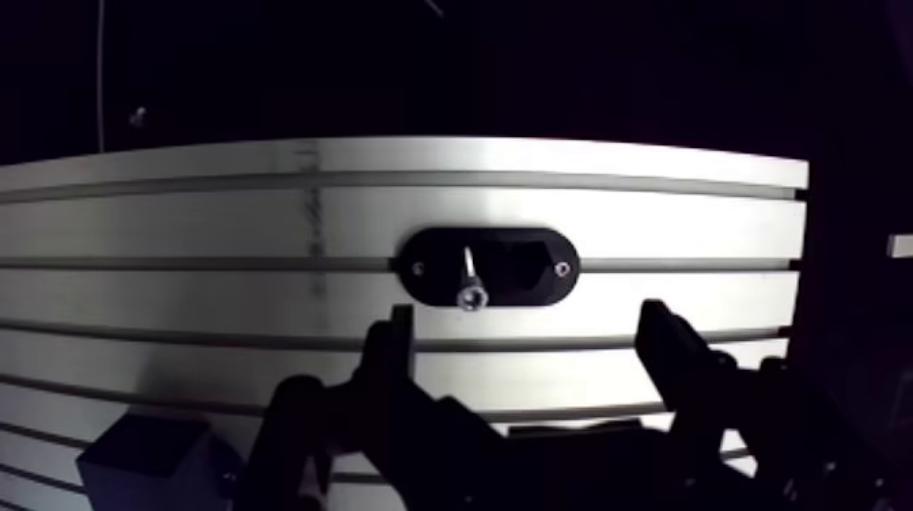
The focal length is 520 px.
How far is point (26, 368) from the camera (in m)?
0.317
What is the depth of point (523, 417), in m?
0.330
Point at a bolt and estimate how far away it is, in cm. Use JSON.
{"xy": [469, 279], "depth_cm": 25.7}
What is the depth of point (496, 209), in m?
0.297
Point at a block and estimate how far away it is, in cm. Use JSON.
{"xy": [143, 454], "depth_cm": 27.7}
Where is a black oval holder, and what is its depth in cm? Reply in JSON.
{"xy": [523, 258], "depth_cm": 28.5}
